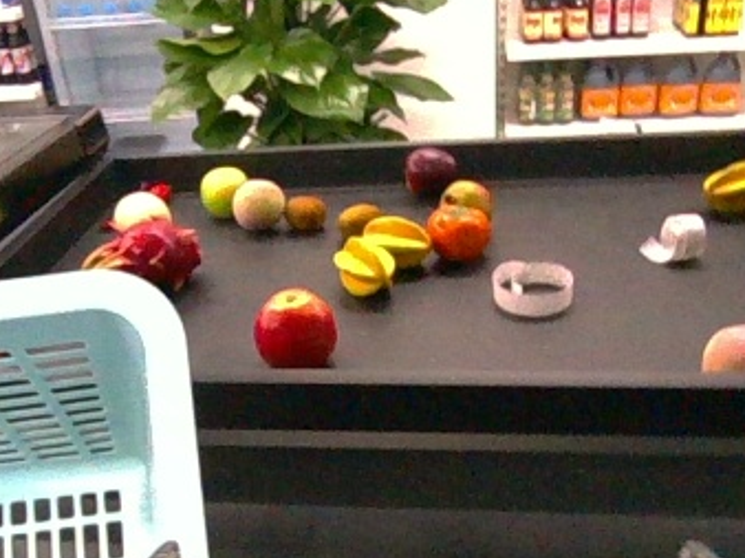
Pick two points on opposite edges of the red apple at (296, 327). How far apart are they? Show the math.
Physical size ≈ 9.2 cm
Endpoints: (254, 327), (336, 327)
Size in pixels = 336 - 254 = 82 px
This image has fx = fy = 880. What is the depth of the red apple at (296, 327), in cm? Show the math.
Distance from the camera = focal length · physical size / size in pixels = 880 · 9.2 / 82 = 98.7 cm
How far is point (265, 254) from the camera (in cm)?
130.0
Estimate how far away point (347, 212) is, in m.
1.293
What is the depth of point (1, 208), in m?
1.307
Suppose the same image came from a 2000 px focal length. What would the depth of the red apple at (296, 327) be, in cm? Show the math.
Distance from the camera = focal length · physical size / size in pixels = 2000 · 9.2 / 82 = 224.4 cm
